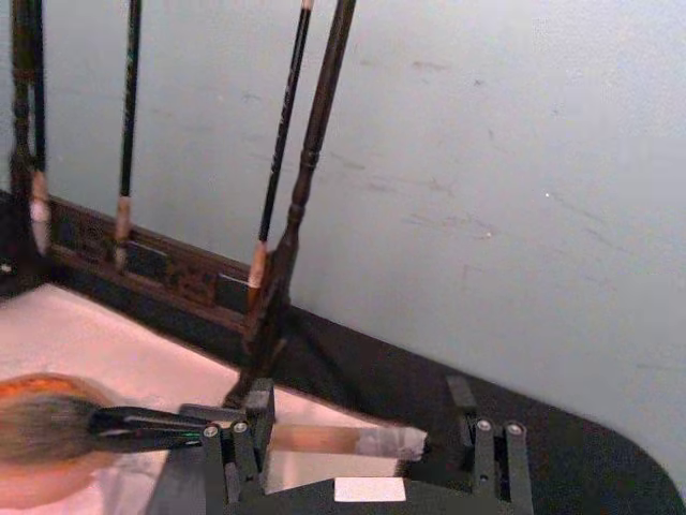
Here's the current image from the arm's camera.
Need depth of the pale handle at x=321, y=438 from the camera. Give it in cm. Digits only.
21
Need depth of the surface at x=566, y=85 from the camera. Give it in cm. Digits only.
36
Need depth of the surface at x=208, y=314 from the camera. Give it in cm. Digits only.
35
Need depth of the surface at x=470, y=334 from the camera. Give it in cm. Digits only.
46
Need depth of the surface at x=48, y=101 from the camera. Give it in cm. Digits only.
54
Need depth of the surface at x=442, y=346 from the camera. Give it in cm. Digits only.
47
